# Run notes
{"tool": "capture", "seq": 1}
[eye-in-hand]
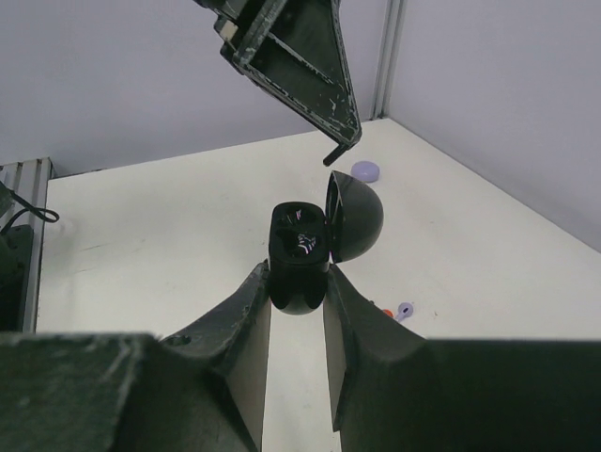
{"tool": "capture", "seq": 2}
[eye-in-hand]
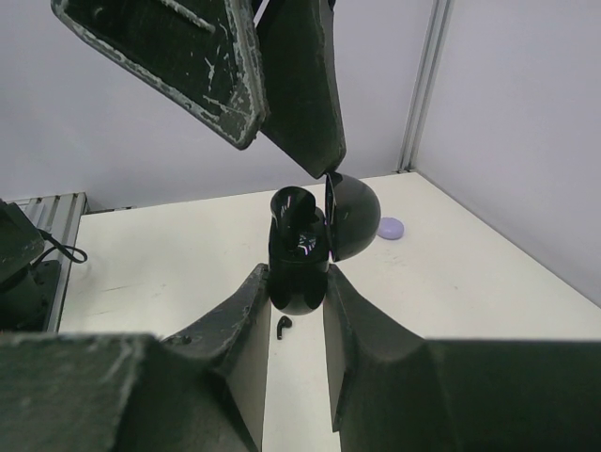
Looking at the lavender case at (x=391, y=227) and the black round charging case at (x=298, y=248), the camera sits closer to the black round charging case.
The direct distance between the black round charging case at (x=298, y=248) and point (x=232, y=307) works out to 28 millimetres.
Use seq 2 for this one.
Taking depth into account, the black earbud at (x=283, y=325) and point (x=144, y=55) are 382 millimetres apart.
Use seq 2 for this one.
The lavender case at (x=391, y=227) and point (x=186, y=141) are 424 millimetres apart.
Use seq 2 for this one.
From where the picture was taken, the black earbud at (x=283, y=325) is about 455 millimetres away.
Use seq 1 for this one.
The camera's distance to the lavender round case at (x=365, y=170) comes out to 629 millimetres.
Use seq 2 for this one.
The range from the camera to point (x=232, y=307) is 98 millimetres.
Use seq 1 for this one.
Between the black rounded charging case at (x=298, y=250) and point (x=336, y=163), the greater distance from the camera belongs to point (x=336, y=163).
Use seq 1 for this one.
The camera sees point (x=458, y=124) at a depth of 708 millimetres.
